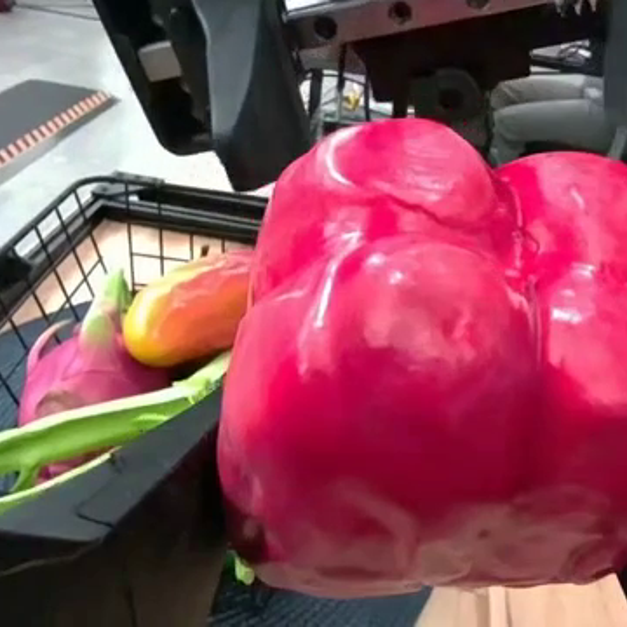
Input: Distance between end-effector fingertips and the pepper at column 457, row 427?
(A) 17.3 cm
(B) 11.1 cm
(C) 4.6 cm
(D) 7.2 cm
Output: C
